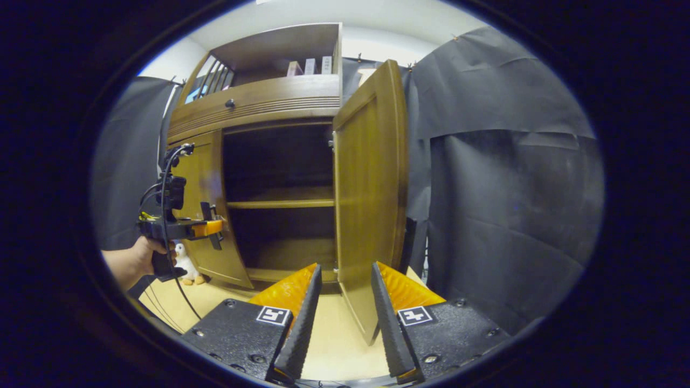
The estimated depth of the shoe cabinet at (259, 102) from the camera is 322 mm.
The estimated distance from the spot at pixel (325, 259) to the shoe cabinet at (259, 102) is 614 mm.
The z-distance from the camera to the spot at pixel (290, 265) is 549 mm.
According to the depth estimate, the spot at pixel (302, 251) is 659 mm from the camera.
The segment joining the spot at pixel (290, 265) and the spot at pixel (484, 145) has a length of 898 mm.
